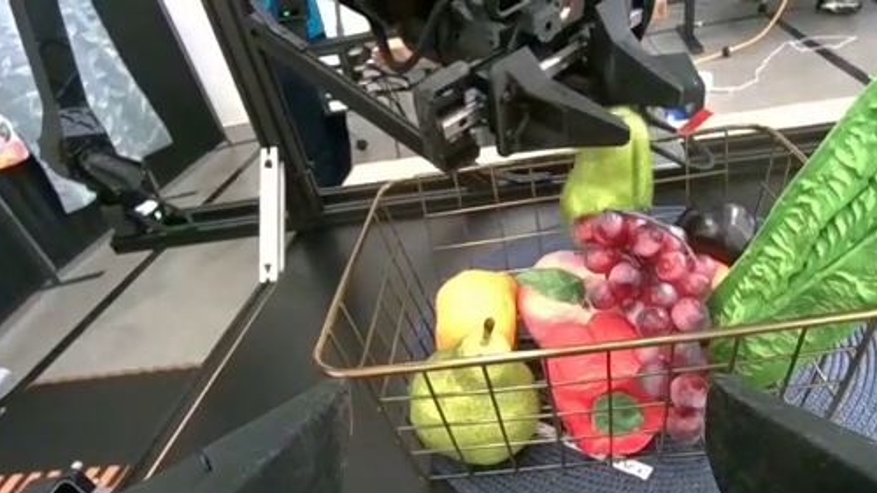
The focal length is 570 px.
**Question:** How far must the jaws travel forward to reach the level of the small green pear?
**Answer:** 23.8 centimetres.

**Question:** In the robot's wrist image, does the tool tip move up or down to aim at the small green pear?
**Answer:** Up.

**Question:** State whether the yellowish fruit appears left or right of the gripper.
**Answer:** Left.

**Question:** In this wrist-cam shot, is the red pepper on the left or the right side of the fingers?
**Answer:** Right.

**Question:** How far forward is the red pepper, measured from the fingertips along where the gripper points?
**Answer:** 18.2 centimetres.

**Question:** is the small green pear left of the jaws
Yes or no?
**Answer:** No.

